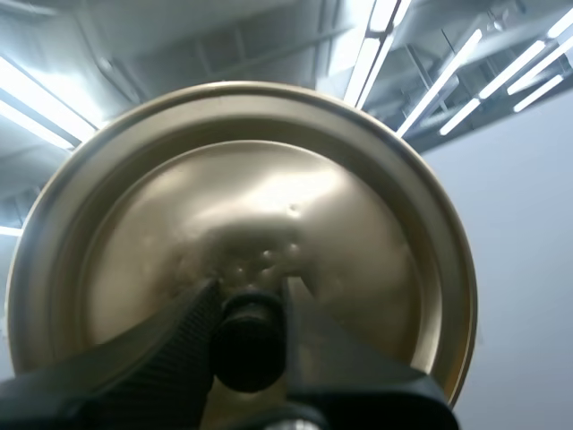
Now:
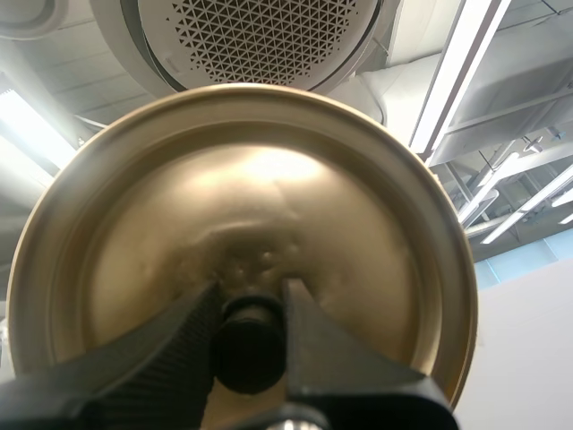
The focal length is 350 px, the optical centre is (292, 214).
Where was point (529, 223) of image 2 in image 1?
[484, 112]
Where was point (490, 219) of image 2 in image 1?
[448, 108]
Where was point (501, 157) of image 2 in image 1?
[464, 36]
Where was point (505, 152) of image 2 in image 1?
[469, 30]
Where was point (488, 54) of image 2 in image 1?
out of view
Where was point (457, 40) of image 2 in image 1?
out of view
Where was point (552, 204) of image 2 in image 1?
[508, 91]
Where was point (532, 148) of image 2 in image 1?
[496, 25]
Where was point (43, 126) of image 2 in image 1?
out of view
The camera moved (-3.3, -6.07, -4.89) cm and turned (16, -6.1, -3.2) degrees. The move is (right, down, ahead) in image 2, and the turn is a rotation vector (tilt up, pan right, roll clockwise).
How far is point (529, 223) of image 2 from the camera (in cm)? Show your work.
Same point in image 1: (484, 112)
Lens distortion: small
Corrected for the turn = (484, 112) rotated by (-16, 6.1, 3.2) degrees = (530, 221)
Parallax in y = 221 - 223 = -2 px, too small to triangulate
Depth ~ 577.4 cm
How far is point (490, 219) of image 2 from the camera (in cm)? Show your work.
Same point in image 1: (448, 108)
Lens distortion: small
Corrected for the turn = (448, 108) rotated by (-16, 6.1, 3.2) degrees = (491, 216)
Parallax in y = 216 - 219 = -3 px, too small to triangulate
Depth ~ 590.3 cm
